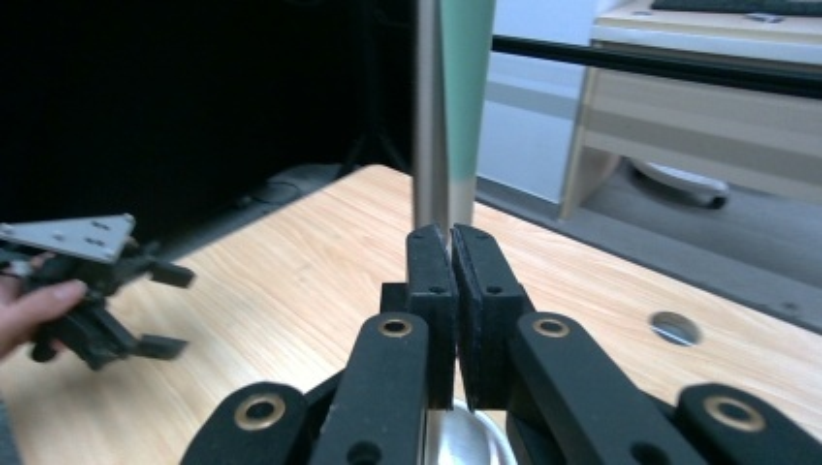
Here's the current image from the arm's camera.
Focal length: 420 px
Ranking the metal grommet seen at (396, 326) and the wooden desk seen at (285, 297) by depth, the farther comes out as the wooden desk.
